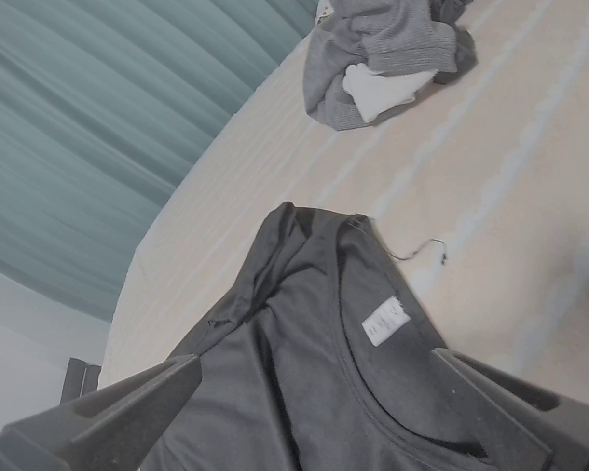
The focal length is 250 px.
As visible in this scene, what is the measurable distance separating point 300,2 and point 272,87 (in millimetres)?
779

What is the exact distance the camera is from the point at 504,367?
0.312 feet

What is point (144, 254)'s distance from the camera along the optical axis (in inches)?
40.94

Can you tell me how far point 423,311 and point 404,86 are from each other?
0.219 m

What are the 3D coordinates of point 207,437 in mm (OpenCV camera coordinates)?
(-96, 217, 217)

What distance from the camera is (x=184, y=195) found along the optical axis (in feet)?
3.141

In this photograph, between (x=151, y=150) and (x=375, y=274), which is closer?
(x=375, y=274)

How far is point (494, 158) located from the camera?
14.8 cm

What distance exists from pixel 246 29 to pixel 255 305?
1447mm

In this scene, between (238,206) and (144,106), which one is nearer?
(238,206)

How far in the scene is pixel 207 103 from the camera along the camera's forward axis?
4.171ft

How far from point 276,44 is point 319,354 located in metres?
1.506

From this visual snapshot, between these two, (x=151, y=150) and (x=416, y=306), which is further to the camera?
(x=151, y=150)

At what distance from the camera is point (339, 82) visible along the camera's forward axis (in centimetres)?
29.3

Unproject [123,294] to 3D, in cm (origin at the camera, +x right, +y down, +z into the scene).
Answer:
(-79.8, 27.4, 102.4)

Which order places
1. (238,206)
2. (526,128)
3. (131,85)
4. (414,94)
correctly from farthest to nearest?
1. (131,85)
2. (238,206)
3. (414,94)
4. (526,128)

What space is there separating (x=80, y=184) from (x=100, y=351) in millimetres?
1549

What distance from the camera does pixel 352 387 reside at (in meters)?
0.149

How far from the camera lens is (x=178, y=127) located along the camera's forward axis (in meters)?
1.306

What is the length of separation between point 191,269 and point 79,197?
1.547 meters

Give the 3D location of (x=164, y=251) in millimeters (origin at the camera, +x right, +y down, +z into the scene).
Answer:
(-410, 50, 738)

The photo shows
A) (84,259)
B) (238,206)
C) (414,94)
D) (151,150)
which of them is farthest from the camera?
(84,259)

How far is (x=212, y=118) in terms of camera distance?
132.4 centimetres
